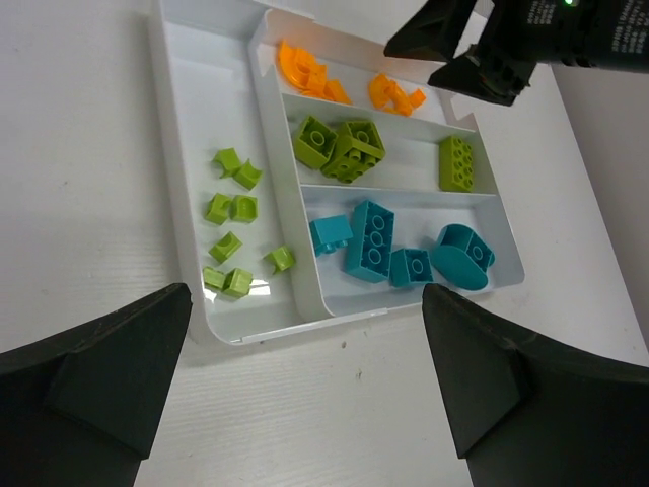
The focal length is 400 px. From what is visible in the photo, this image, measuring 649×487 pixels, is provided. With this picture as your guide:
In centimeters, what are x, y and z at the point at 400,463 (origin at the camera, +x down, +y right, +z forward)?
(16.9, 5.8, 31.2)

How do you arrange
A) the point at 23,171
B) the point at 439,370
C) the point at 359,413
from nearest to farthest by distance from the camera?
the point at 439,370
the point at 23,171
the point at 359,413

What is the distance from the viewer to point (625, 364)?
0.244 ft

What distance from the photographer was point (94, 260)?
0.784ft

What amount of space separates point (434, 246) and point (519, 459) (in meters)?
0.336

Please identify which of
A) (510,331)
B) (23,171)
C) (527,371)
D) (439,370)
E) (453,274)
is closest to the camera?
(527,371)

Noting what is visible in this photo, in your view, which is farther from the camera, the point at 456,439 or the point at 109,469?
the point at 456,439

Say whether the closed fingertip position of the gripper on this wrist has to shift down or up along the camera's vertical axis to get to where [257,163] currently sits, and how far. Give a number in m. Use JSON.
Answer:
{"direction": "up", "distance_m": 0.085}

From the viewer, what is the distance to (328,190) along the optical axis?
31.5 cm

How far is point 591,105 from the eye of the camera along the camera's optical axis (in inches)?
28.09

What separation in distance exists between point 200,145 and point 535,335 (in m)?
0.268

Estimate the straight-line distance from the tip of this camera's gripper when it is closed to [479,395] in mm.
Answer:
70

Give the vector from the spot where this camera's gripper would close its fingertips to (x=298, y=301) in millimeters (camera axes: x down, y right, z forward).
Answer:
(23, -15, 146)

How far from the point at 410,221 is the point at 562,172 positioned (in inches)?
15.24

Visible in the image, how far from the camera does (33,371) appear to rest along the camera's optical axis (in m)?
0.069

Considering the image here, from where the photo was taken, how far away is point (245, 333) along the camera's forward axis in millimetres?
274

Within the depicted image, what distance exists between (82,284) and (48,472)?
0.183m

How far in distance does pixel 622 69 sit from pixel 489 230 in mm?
223

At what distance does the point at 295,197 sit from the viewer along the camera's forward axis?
0.291 m

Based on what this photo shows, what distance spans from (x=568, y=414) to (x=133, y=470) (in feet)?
0.343

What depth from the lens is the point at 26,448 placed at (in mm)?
67

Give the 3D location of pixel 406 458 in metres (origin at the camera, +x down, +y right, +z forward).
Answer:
(0.168, 0.064, 0.316)

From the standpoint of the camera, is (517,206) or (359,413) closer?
(359,413)

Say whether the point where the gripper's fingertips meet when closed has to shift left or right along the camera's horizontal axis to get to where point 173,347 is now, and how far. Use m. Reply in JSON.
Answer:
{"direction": "left", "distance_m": 0.045}

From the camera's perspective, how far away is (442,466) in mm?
333

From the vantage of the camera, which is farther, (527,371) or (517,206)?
(517,206)

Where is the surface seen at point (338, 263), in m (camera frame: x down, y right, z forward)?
(0.012, 0.009, 0.332)
